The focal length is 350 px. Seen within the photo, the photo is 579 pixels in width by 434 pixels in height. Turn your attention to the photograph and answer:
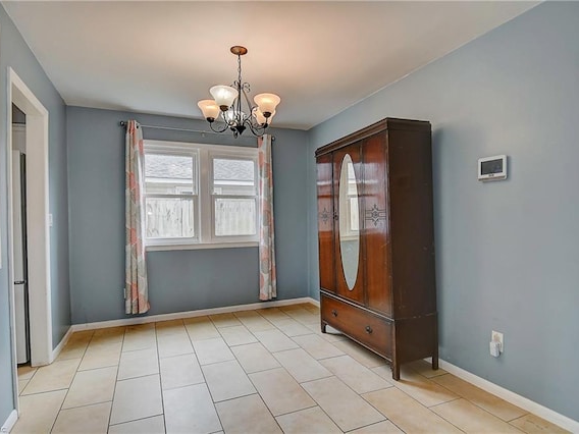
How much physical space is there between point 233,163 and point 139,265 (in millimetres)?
1746

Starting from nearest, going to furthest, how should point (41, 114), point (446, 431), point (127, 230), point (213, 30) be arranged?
point (446, 431), point (213, 30), point (41, 114), point (127, 230)

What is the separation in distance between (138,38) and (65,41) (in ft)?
1.79

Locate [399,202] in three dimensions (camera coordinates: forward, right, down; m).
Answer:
(2.69, 0.86, -0.11)

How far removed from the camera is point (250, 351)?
10.5 ft

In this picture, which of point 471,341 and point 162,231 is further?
point 162,231

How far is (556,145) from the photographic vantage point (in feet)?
6.57

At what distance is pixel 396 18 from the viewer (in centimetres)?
223

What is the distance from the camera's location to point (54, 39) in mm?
2503

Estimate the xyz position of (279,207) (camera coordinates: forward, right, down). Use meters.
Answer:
(4.90, -0.14, -0.14)

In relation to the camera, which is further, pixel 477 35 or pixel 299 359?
pixel 299 359

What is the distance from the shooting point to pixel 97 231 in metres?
4.06

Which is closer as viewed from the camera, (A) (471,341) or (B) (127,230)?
(A) (471,341)

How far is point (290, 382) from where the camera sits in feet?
8.53

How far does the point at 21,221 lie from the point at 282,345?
253cm

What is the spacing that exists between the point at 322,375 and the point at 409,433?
2.83 feet

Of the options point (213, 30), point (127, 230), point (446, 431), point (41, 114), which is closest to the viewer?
point (446, 431)

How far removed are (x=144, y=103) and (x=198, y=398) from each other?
3075 mm

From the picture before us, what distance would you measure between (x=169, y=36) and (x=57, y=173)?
1978mm

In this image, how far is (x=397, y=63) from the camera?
291 cm

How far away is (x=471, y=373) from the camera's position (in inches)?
99.8

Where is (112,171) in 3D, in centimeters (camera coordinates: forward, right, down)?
(411, -208, -53)

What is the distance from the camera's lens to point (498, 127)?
7.64ft
